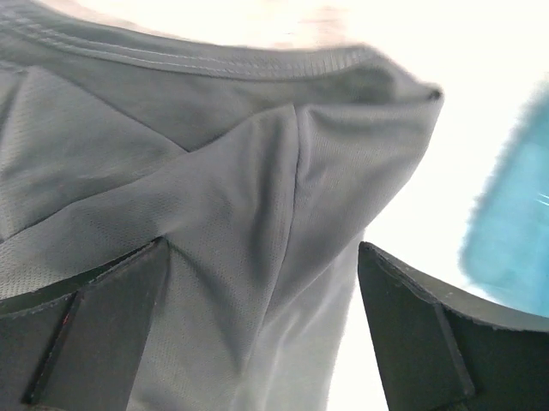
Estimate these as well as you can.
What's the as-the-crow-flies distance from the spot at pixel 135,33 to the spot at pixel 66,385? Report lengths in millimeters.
~114 mm
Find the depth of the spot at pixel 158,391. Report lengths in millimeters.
I'd say 158 mm.
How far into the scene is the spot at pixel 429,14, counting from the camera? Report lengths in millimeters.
186 mm from the camera.
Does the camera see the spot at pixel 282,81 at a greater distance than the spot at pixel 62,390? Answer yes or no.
Yes
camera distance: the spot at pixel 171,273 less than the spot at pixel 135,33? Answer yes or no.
No
